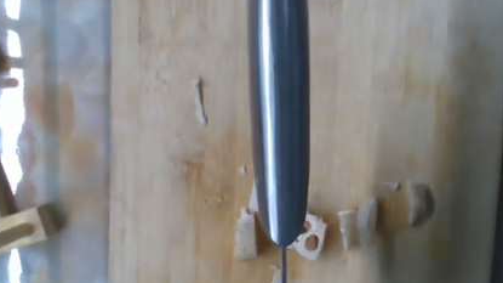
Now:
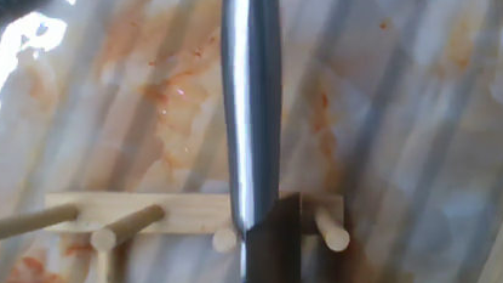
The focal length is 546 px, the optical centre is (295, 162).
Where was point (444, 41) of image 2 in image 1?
out of view
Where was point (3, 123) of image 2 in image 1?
out of view
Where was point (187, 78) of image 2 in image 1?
out of view
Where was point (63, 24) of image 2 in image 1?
out of view
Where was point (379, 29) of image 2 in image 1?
out of view
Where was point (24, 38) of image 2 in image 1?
out of view
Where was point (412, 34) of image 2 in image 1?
out of view
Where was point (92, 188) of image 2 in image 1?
out of view
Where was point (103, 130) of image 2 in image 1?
out of view
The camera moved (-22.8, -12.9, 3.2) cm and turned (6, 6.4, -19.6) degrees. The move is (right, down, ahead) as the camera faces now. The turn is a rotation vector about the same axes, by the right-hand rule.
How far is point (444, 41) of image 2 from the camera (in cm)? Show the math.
In image 1: out of view, so can't triangulate
Estimated depth ≈ 30.4 cm
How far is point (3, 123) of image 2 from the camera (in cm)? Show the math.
In image 1: out of view, so can't triangulate
Estimated depth ≈ 29.6 cm
